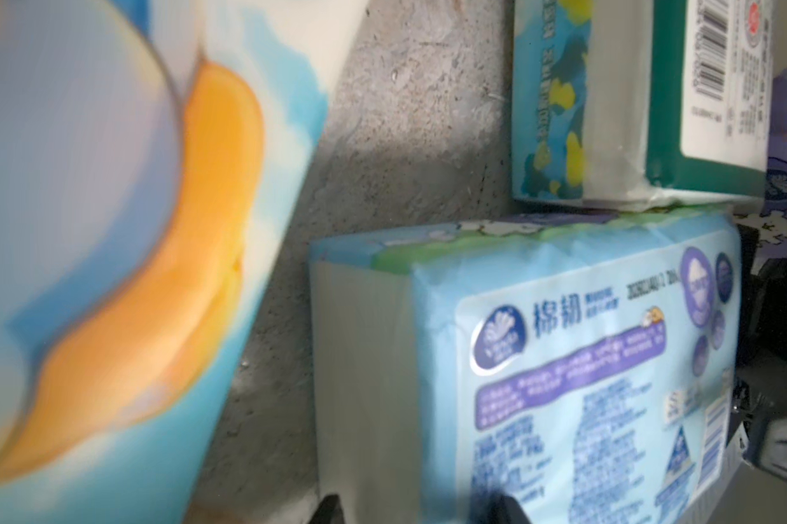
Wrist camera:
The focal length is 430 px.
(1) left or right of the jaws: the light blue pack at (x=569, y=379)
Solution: right
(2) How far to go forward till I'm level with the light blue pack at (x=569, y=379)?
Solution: 1.3 cm
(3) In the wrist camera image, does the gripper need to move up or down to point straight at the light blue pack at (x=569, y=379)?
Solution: up
